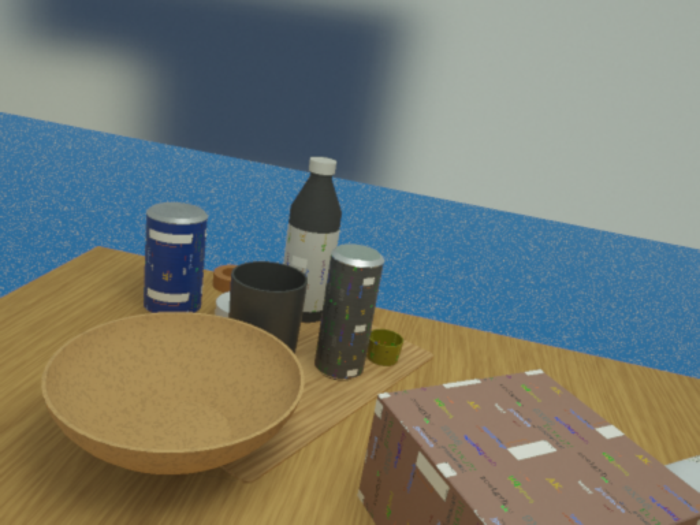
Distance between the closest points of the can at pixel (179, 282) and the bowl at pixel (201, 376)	110 millimeters
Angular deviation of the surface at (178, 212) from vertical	89°
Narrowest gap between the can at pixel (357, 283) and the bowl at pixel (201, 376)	69 millimeters
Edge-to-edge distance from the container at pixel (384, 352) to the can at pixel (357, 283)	14 millimeters
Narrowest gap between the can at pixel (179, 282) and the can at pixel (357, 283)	161 millimeters
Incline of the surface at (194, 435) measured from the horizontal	0°
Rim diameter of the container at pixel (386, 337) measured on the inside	38 millimeters
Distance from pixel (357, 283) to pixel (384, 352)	112 millimeters
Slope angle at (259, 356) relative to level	57°
